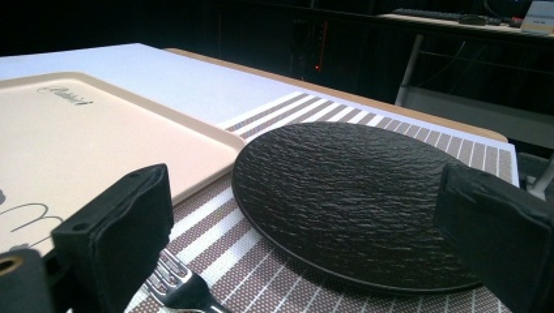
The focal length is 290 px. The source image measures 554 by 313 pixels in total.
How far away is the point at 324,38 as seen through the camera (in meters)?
2.025

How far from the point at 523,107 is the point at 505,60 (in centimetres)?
26.2

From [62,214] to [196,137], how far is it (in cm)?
14.1

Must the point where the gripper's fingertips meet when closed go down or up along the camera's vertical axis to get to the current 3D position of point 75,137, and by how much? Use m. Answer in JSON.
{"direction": "up", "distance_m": 0.026}

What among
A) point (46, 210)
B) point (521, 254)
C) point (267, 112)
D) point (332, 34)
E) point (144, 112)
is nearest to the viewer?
point (521, 254)

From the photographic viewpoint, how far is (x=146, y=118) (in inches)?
13.41

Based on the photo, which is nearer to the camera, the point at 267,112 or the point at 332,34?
the point at 267,112

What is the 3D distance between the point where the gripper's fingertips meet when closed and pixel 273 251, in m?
0.096

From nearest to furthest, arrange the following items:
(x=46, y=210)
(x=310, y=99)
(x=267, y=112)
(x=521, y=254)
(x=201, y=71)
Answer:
(x=521, y=254), (x=46, y=210), (x=267, y=112), (x=310, y=99), (x=201, y=71)

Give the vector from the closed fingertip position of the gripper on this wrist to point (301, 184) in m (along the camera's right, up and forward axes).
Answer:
(0.012, -0.017, 0.124)

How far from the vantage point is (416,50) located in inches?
57.85

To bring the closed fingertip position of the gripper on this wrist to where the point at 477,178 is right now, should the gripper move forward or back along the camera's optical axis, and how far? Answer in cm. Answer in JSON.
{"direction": "back", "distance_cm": 3.8}

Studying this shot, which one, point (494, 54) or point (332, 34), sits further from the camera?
point (332, 34)

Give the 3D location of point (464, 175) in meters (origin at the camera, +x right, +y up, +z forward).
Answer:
(0.051, -0.005, 0.077)

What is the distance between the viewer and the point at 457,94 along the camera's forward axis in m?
1.643

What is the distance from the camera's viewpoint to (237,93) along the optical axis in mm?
452

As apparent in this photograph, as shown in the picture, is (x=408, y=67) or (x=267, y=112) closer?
(x=267, y=112)

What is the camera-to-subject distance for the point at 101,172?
0.799ft

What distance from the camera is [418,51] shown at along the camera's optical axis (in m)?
1.474

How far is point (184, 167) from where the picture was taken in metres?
0.257

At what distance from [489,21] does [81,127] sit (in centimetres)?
141.6

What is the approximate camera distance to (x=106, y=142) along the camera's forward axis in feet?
0.938

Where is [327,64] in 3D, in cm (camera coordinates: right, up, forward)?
(37.4, 67.6, 208.7)

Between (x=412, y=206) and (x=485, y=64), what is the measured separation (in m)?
1.734

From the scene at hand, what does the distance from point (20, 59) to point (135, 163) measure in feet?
1.561

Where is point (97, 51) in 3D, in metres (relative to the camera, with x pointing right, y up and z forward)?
(-0.393, 0.231, 0.619)

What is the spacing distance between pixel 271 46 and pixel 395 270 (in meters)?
1.710
